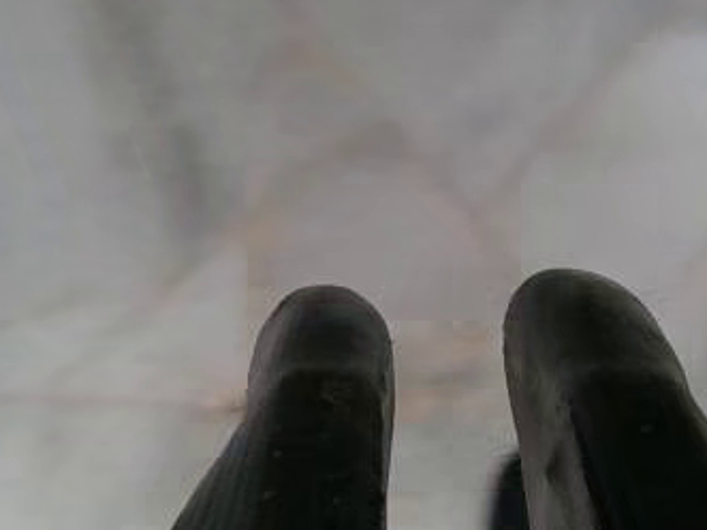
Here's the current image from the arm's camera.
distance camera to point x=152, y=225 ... 65.7 cm
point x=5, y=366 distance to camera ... 64.9 cm
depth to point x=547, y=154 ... 65.7 cm
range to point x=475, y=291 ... 64.4 cm
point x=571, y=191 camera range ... 65.2 cm
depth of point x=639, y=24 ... 68.4 cm
